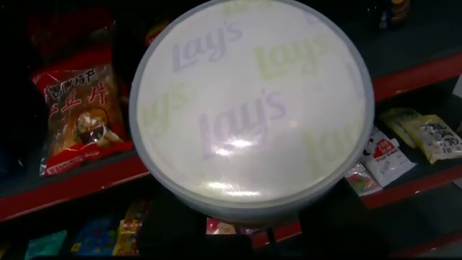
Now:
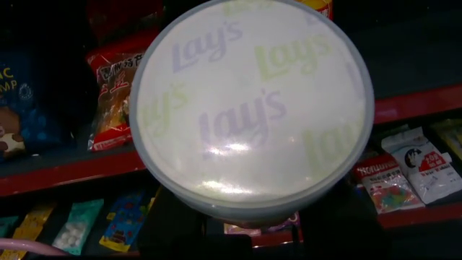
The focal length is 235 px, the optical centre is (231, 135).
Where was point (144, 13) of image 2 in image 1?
[93, 28]
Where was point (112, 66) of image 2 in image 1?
[61, 84]
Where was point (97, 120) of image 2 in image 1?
[48, 143]
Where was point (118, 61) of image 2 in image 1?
[67, 79]
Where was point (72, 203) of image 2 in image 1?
[28, 240]
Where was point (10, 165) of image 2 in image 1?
out of view
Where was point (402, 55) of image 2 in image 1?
hidden
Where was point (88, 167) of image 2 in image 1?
[41, 194]
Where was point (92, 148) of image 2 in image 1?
[45, 173]
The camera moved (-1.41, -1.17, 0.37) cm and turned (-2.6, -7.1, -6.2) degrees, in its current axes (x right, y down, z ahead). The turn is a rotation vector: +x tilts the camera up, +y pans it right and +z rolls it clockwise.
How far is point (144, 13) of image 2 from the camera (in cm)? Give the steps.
In image 1: (93, 28)
Lens distortion: small
Without the rotation = (93, 28) rotated by (2.6, 7.1, 6.2) degrees = (139, 9)
Parallax in x = 139 - 144 = -5 px, too small to triangulate
Estimated depth ≈ 56.4 cm
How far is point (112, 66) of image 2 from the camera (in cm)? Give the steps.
In image 1: (61, 84)
Lens distortion: small
Without the rotation = (61, 84) rotated by (2.6, 7.1, 6.2) degrees = (107, 61)
Parallax in x = 107 - 112 = -5 px, too small to triangulate
Estimated depth ≈ 52.7 cm
